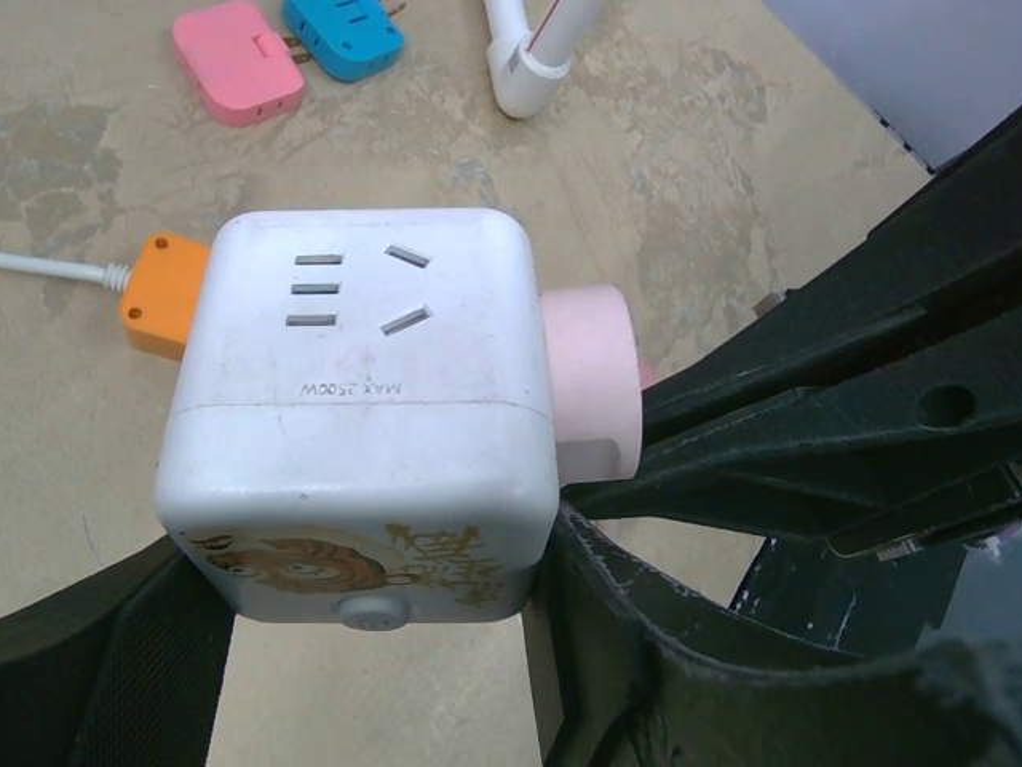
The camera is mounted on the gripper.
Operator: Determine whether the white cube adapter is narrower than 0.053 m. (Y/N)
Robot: N
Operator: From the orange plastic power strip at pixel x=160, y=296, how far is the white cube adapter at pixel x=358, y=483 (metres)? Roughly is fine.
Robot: 0.25 m
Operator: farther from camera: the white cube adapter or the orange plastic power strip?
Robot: the orange plastic power strip
